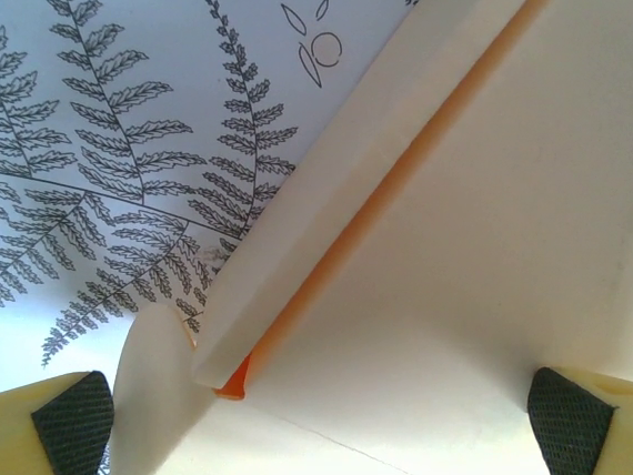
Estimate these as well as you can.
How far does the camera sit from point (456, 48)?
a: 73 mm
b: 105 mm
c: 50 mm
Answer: a: 73 mm
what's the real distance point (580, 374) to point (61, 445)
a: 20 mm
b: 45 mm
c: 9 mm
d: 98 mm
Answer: d: 98 mm
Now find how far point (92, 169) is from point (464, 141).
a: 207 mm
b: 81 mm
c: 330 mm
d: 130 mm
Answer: b: 81 mm
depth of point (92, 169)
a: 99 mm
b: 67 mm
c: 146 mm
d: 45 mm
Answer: a: 99 mm
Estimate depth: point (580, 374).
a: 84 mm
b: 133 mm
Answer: a: 84 mm
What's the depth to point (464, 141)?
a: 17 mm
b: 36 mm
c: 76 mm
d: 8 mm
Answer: c: 76 mm
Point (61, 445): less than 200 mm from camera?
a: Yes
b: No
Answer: a: Yes
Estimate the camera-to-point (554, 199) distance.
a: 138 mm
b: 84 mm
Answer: b: 84 mm
